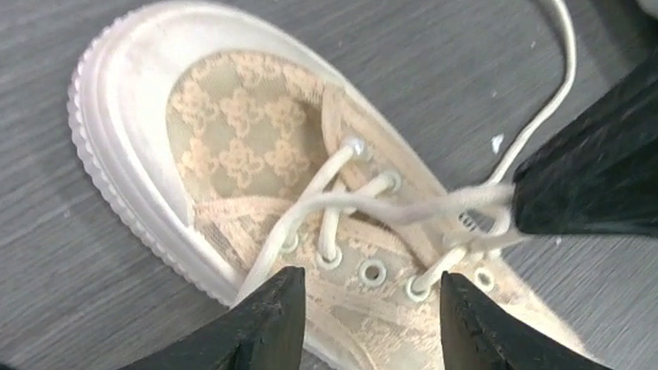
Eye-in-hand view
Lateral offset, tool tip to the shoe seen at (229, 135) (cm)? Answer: left: 4.7
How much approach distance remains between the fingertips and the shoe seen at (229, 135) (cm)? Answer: 5.2
